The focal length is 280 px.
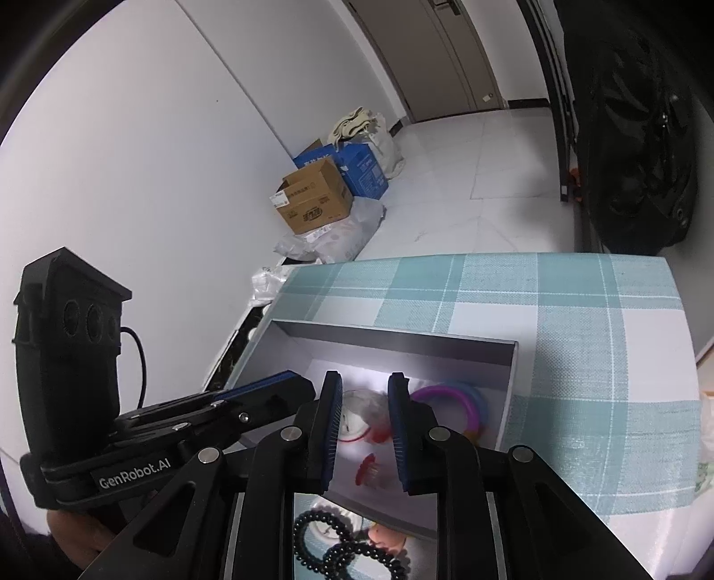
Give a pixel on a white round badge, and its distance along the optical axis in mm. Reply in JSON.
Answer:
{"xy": [358, 411], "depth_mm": 180}

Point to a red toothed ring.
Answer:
(368, 468)

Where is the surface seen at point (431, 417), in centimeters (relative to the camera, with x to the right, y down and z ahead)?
(2.3, 3.8, 8.9)

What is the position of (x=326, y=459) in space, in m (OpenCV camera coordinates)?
(-0.011, 0.044, 0.071)

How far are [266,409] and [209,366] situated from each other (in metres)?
1.002

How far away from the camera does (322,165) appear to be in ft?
3.125

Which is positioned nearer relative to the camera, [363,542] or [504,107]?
[363,542]

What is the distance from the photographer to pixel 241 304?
1040 mm

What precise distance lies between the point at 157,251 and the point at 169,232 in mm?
78

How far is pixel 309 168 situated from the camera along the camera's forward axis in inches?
39.58

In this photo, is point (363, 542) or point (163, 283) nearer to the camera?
point (363, 542)

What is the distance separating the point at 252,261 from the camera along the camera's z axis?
1.062 m

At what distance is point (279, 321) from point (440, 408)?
0.451 ft

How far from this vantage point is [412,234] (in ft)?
3.360

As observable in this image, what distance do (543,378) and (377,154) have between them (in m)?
1.395

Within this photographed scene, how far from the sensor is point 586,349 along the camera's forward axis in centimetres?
14.3

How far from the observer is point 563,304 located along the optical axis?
0.172 meters

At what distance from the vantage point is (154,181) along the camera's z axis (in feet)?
2.166

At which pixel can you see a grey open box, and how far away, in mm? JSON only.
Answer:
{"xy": [392, 341], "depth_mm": 164}

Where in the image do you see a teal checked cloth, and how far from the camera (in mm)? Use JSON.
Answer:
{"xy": [581, 358], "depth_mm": 143}

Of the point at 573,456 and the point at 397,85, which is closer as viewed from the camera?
the point at 573,456
